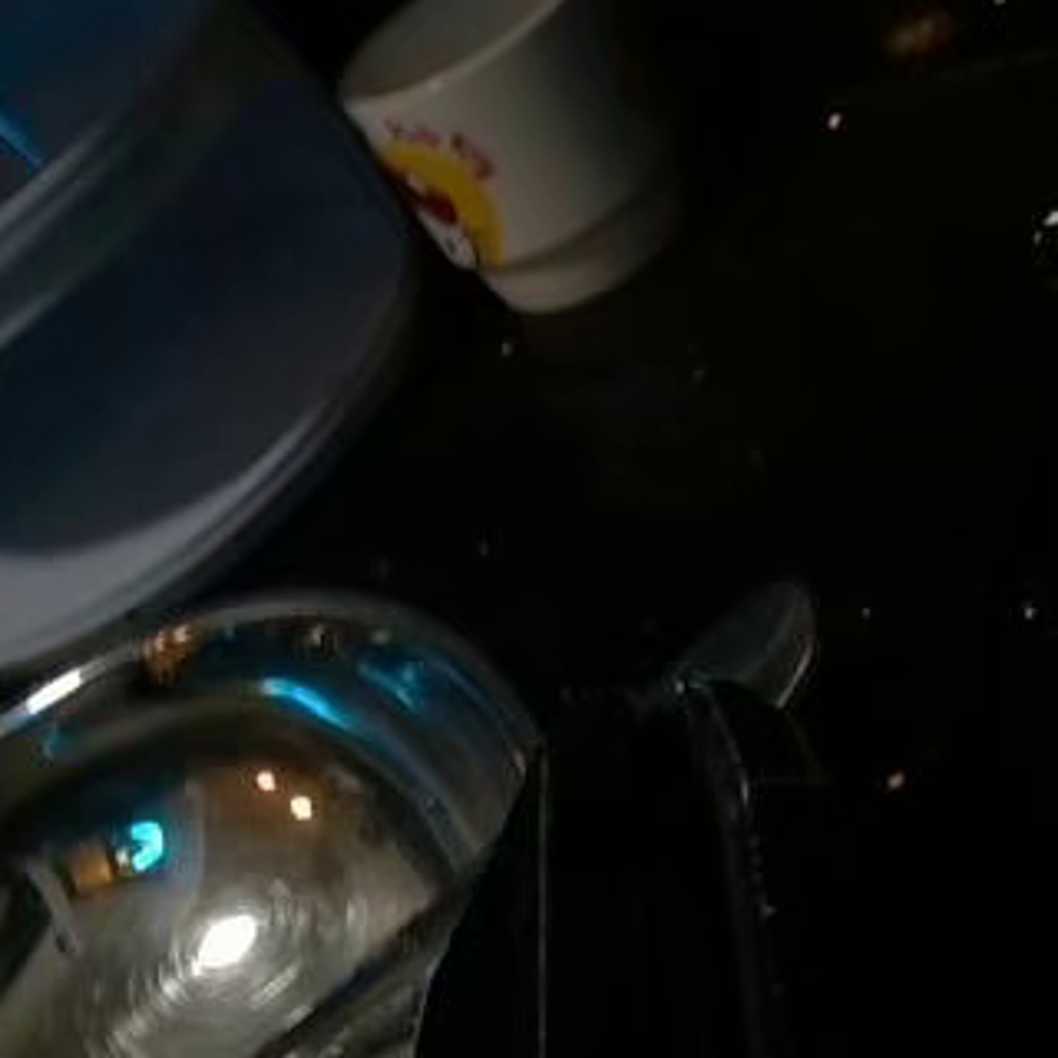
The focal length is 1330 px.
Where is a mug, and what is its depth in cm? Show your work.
Location: (500, 94)
Edges: (407, 191), (644, 73)
Apparent span = √((644 − 407)² + (191 − 73)²) = 265 px
Real span ≈ 7.9 cm
Depth = focal length × real span ÷ apparent span = 1330 × 7.9 ÷ 265 = 39.6 cm
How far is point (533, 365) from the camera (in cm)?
41.5
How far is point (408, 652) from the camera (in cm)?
22.1
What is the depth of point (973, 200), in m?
0.362
